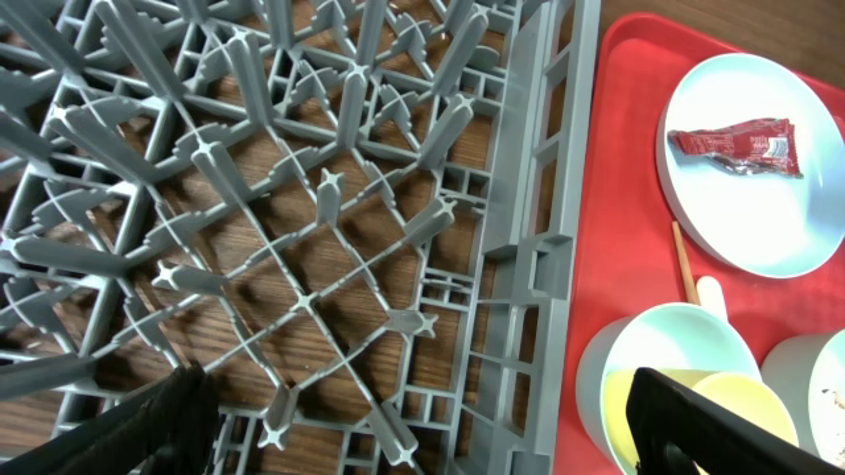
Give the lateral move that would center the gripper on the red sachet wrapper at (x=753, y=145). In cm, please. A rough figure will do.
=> Roughly 26 cm to the right for the red sachet wrapper at (x=753, y=145).
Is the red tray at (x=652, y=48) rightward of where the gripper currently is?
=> Yep
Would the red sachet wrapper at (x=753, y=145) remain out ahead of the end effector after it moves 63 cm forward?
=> Nope
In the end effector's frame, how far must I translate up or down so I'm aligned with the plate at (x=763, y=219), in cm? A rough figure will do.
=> The TCP, moving up or down in the gripper's frame to center on the plate at (x=763, y=219), needs to go 7 cm down.
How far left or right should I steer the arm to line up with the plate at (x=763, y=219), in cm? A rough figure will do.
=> Roughly 28 cm to the right.
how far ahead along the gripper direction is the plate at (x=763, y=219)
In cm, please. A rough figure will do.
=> Close to 25 cm.
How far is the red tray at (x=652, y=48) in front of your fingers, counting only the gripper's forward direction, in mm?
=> The red tray at (x=652, y=48): 317 mm.
